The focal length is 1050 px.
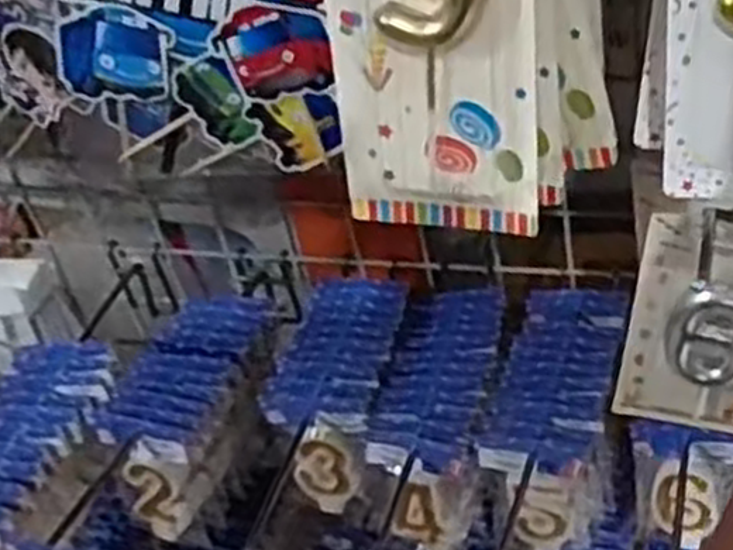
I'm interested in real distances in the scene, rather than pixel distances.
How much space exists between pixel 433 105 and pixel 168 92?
13.1cm

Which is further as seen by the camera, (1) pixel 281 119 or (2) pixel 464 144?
(1) pixel 281 119

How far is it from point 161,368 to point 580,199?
284 mm

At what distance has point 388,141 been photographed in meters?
0.38

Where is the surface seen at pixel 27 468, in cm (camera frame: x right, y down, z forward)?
(-19.7, 11.4, 67.9)

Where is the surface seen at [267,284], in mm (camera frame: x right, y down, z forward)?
(-68, 5, 777)

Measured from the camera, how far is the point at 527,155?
36.1 centimetres

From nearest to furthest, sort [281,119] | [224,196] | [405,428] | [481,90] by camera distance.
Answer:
[481,90]
[281,119]
[405,428]
[224,196]

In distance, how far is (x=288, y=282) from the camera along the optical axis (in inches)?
29.98

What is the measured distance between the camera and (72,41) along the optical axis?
435mm

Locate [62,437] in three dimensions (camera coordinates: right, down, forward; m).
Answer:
(-0.182, 0.098, 0.695)

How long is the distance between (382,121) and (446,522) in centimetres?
33.8

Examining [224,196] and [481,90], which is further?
[224,196]

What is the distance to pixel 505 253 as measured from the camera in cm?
70.2

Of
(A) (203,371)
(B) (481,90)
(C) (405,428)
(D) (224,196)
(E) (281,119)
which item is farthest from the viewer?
(D) (224,196)

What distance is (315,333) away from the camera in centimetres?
68.3

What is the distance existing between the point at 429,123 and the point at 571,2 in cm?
6.5

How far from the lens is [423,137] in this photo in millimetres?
370

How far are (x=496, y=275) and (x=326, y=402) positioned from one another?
151 millimetres

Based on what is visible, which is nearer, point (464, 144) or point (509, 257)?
point (464, 144)

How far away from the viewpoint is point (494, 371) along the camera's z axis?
64.5cm

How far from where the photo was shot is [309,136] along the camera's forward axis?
45.5 cm

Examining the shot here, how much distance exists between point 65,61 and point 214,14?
63mm
